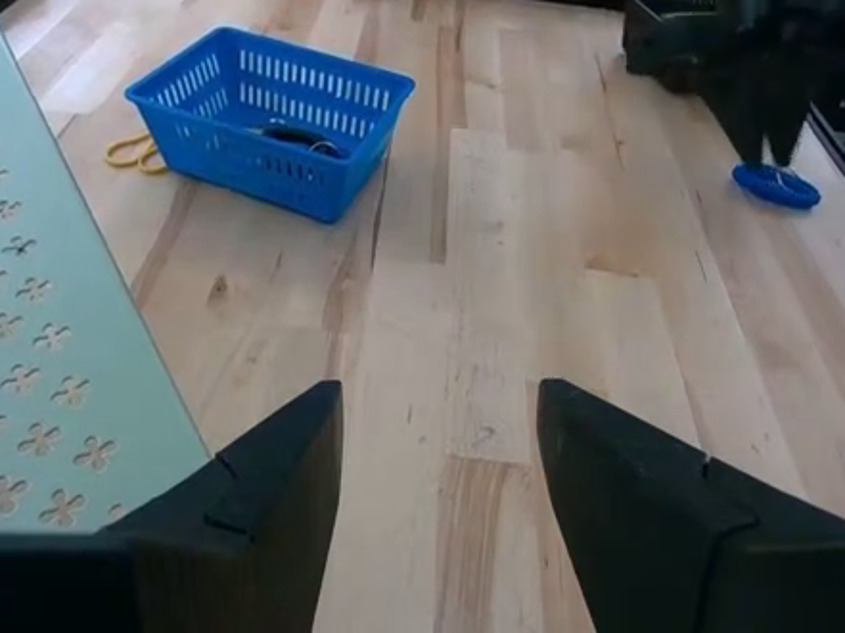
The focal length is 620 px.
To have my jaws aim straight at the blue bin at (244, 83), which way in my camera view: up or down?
Up
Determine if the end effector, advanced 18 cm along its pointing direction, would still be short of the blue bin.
Yes
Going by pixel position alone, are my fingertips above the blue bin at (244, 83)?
No
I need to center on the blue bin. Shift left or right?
Left
